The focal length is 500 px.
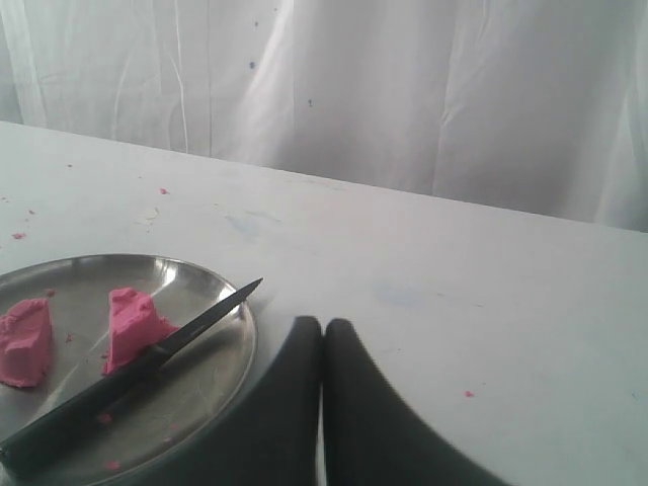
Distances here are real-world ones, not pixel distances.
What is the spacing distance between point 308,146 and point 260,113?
0.10 m

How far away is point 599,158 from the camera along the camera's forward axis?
67.7cm

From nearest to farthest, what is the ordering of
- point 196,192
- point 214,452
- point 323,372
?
point 214,452, point 323,372, point 196,192

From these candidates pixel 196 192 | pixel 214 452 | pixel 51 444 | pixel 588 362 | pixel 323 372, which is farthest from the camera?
pixel 196 192

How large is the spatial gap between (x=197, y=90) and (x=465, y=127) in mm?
444

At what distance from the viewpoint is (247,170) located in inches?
30.32

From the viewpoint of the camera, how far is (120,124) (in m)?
0.92

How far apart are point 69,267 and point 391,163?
487 millimetres

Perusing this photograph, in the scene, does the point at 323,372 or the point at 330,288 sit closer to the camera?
the point at 323,372

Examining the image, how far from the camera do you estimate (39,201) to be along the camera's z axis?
63.8 cm

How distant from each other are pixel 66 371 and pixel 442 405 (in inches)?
10.60

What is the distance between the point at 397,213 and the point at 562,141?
252 millimetres

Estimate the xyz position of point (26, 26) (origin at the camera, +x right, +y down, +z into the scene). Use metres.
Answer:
(-0.518, -0.338, 0.881)

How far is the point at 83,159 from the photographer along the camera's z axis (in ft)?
2.58

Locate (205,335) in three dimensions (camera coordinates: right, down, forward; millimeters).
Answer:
(-94, 93, 402)

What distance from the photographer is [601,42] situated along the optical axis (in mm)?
624

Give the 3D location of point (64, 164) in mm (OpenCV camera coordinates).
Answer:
(-393, -85, 765)

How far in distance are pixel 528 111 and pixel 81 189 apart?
2.014 feet

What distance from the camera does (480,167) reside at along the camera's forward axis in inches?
29.02

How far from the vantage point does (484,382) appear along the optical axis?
14.83 inches

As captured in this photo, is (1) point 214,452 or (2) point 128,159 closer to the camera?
(1) point 214,452

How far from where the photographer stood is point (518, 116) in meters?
0.69

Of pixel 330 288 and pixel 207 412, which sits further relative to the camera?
pixel 330 288
